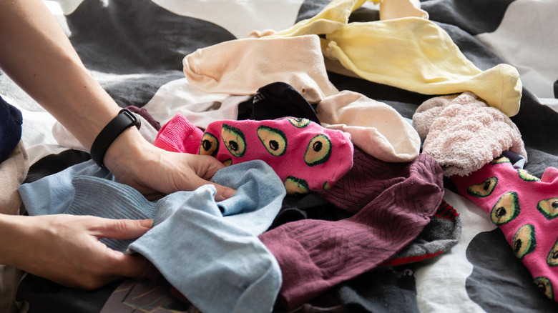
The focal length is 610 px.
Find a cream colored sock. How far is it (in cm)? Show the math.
Location: (421, 61)
Edge pixels: (328, 34), (520, 91)
Apparent span = √((520 - 328)² + (91 - 34)²) = 200 px
Actual span ≈ 27.6 cm
Distance = focal length × actual span / apparent span = 610 × 27.6 / 200 = 84.2 cm
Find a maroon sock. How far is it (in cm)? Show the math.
Location: (361, 233)
Edge pixels: (280, 291), (438, 166)
Apparent span = √((438 - 280)² + (291 - 166)²) = 201 px
Actual span ≈ 19.8 cm
Distance = focal length × actual span / apparent span = 610 × 19.8 / 201 = 60.1 cm
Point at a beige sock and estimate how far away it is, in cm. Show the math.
Location: (261, 66)
Edge pixels: (184, 66), (324, 66)
Apparent span = 324 - 184 = 140 px
Actual span ≈ 18.7 cm
Distance = focal length × actual span / apparent span = 610 × 18.7 / 140 = 81.5 cm
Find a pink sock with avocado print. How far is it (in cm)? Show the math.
Location: (283, 149)
Edge pixels: (203, 133), (352, 162)
Apparent span = √((352 - 203)² + (162 - 133)²) = 152 px
Actual span ≈ 16.5 cm
Distance = focal length × actual span / apparent span = 610 × 16.5 / 152 = 66.2 cm
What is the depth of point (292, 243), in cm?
57.0
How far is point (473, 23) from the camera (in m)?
0.950
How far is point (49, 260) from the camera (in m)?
0.582
